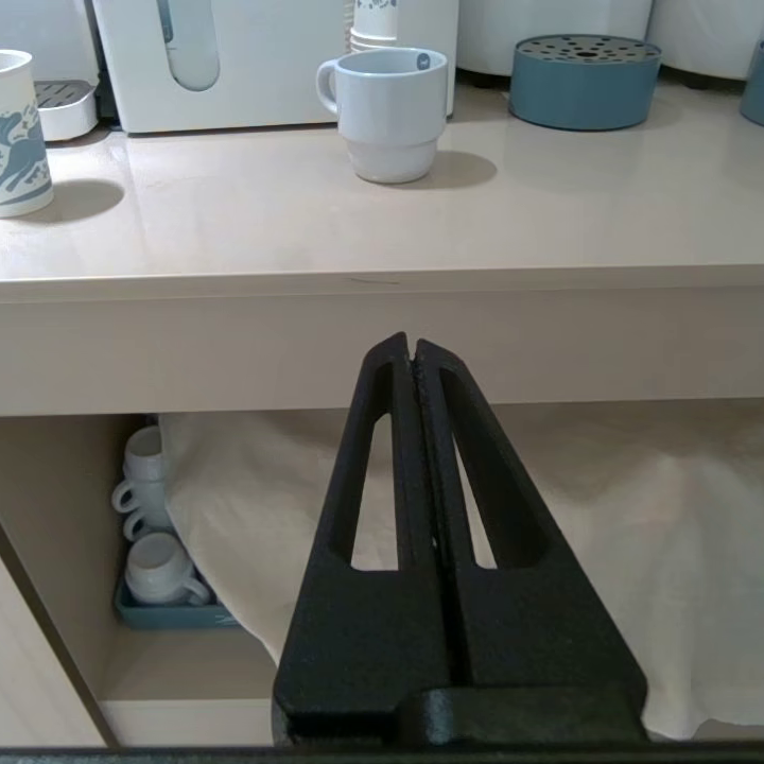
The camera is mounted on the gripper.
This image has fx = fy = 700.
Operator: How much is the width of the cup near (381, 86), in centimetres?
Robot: 7.2 centimetres
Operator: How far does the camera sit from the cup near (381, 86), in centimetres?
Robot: 43.6 centimetres
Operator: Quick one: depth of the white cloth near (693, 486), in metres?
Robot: 0.657 metres
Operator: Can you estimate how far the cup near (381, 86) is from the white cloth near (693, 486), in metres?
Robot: 0.472 metres
